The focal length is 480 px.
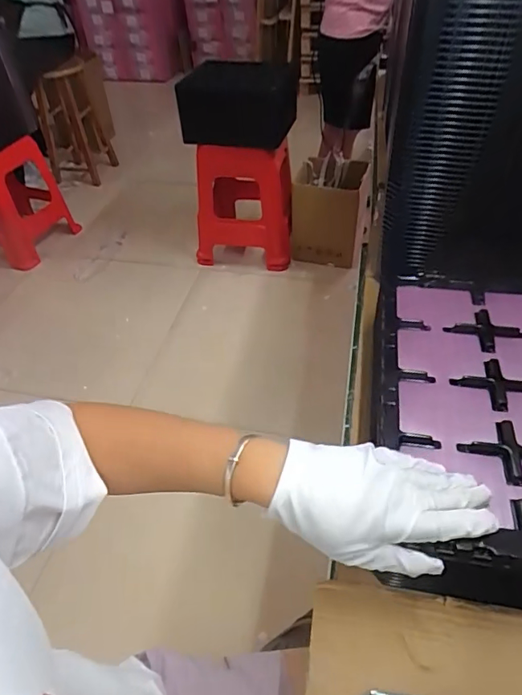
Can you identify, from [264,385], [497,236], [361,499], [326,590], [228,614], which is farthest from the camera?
[264,385]

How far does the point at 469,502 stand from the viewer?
0.388m

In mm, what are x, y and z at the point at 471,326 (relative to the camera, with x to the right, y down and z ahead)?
(238, -24, 542)

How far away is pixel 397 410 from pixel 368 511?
13.4 centimetres

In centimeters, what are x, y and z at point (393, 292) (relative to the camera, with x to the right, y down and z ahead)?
(16.6, -6.9, 59.8)

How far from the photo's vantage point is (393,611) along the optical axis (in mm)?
410

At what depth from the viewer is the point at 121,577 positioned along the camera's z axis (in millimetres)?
1143

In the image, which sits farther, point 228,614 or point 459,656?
point 228,614

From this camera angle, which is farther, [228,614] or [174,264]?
[174,264]

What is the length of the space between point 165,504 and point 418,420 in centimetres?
88.3

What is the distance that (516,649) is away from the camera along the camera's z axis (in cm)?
38.1

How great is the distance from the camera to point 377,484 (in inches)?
14.61

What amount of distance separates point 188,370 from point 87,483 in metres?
1.578

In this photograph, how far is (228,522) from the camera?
1.160 m

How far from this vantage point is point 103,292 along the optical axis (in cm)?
192.7

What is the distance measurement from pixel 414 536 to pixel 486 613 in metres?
0.113

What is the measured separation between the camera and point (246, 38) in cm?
229.3

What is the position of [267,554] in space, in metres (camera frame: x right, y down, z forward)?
(0.014, 0.478, 1.102)

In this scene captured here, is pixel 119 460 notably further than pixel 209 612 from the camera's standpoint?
No

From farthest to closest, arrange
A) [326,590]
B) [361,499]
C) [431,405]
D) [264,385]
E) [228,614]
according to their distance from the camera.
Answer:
[264,385] > [228,614] > [431,405] > [326,590] > [361,499]

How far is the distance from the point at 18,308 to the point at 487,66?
193.1cm

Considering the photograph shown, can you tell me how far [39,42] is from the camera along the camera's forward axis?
70.30 inches

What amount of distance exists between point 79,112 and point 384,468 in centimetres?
211.2
